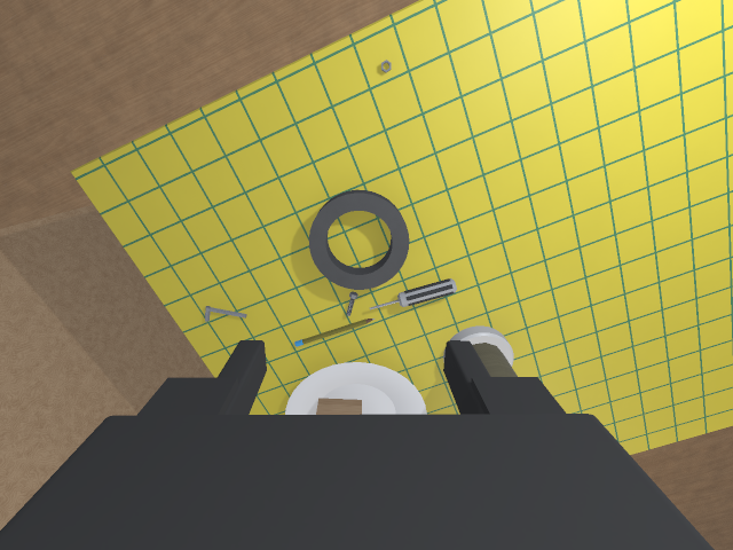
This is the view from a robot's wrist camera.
the pencil located at column 332, row 331 distance from lens: 18.3in
the hex key located at column 222, row 312 distance from lens: 17.9in
the bolt located at column 352, row 300 distance from lens: 17.6in
the screwdriver located at column 424, row 293 distance from lens: 17.0in
the spot at pixel column 605, row 96 distance from lens: 14.6in
